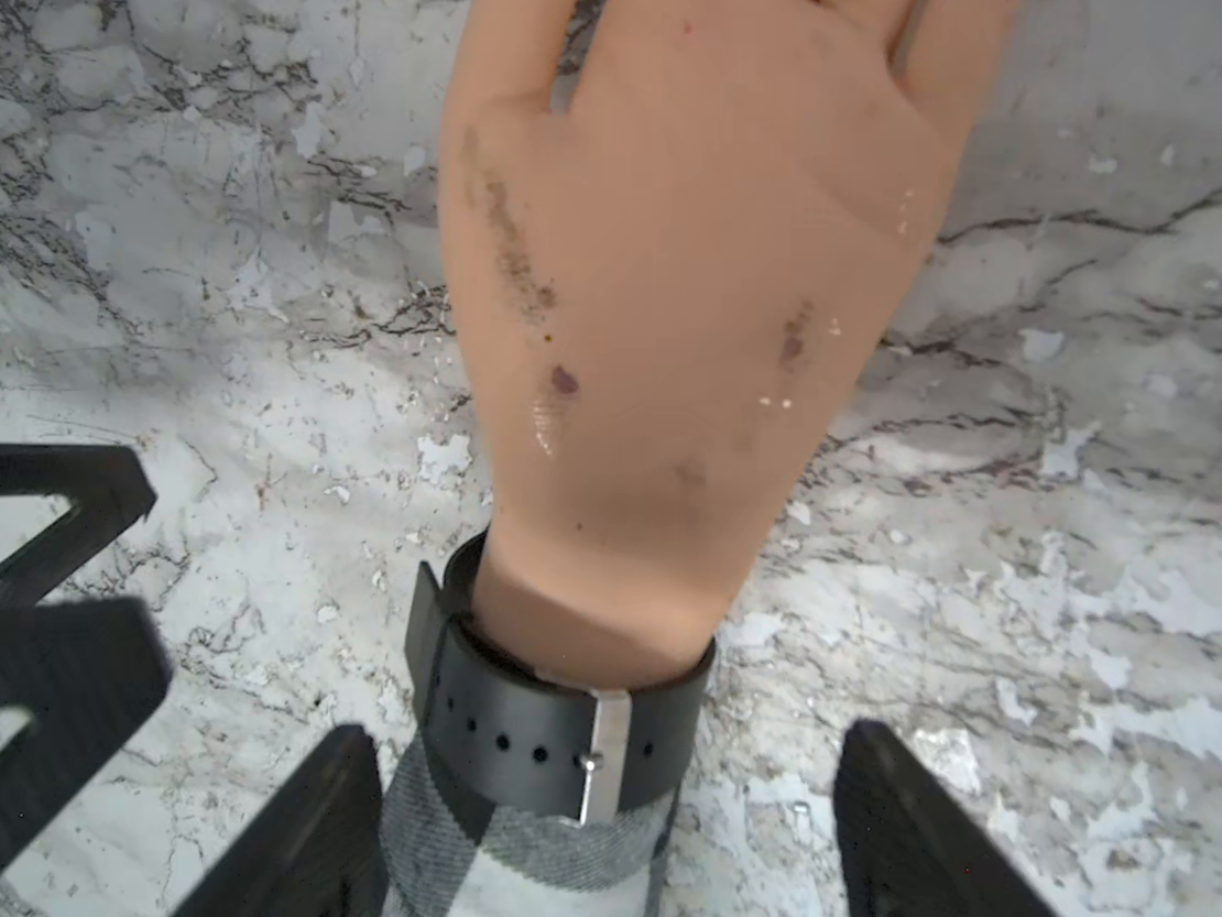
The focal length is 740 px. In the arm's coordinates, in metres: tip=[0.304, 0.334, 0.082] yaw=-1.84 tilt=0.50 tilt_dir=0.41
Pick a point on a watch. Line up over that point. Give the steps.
Watch: pixel (570, 752)
Where the gripper would land: (656, 645)
Gap right in the picture ~ -0.012 m
Gap up in the picture ~ -0.015 m
Picture right, in the arm's axes = (cos(yaw), sin(yaw)) = (cos(-1.84), sin(-1.84)) = (-0.266, -0.964)
Picture up, in the arm's axes = (-sin(yaw), cos(yaw)) = (0.964, -0.266)
Move = gap right * picture right + gap up * picture up = -0.012 * (-0.266, -0.964) + (-0.015) * (0.964, -0.266) = (-0.011, 0.016) m
Goal = tip + move = (0.304, 0.334) + (-0.011, 0.016) = (0.293, 0.350) m
Length of the move = sqrt((-0.011)**2 + 0.016**2) = 0.019 m
Already lined up (within 0.02 m)? 0.019 < 0.02, so yes
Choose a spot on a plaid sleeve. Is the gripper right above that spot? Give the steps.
Plaid sleeve: pixel (519, 898)
Where the gripper would land: (656, 645)
Gap right in the picture ~ -0.021 m
Gap up in the picture ~ -0.041 m
Picture right, in the arm's axes = (cos(yaw), sin(yaw)) = (cos(-1.84), sin(-1.84)) = (-0.266, -0.964)
Picture up, in the arm's axes = (-sin(yaw), cos(yaw)) = (0.964, -0.266)
Move = gap right * picture right + gap up * picture up = -0.021 * (-0.266, -0.964) + (-0.041) * (0.964, -0.266) = (-0.034, 0.031) m
Goal = tip + move = (0.304, 0.334) + (-0.034, 0.031) = (0.270, 0.365) m
Length of the move = sqrt((-0.034)**2 + 0.031**2) = 0.046 m
Lined up (within 0.02 m)? 0.046 >= 0.02, so no
